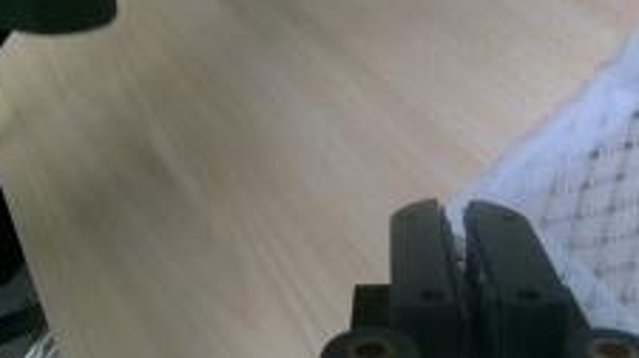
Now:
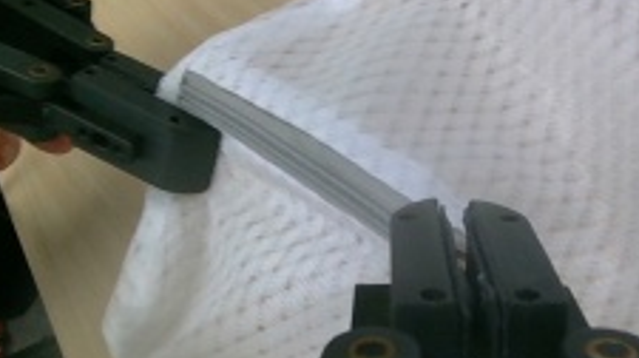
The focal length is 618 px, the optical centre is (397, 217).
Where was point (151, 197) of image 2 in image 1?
out of view
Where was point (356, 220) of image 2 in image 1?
out of view
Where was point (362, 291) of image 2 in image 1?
on the gripper
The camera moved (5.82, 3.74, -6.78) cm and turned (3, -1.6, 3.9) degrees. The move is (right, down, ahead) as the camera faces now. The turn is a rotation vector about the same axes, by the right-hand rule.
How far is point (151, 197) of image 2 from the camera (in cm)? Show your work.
Match in image 1: out of view, so can't triangulate
Depth by eye: about 16.3 cm
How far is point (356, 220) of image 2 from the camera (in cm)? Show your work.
Match in image 1: out of view, so can't triangulate
Depth by eye: about 13.1 cm
